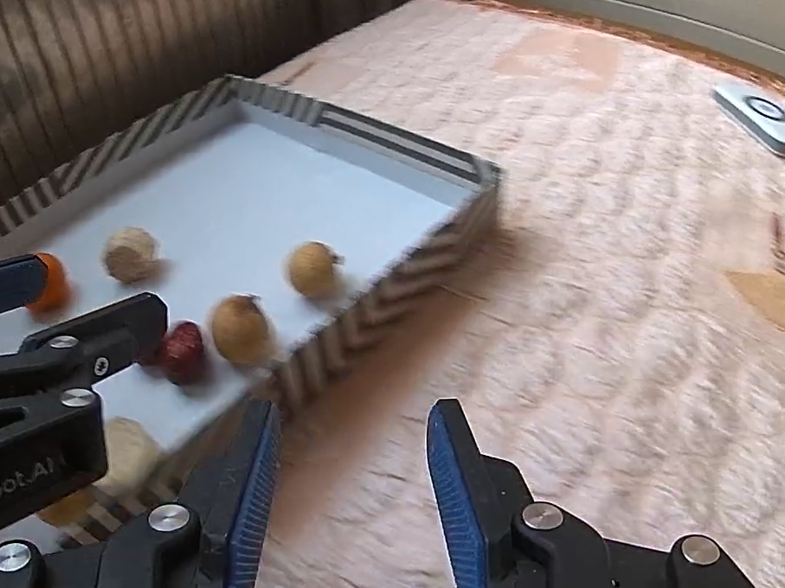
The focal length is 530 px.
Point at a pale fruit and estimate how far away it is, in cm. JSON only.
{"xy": [241, 332], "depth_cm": 20.7}
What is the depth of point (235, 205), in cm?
30.3
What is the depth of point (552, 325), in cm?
21.9
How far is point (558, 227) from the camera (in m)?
0.264
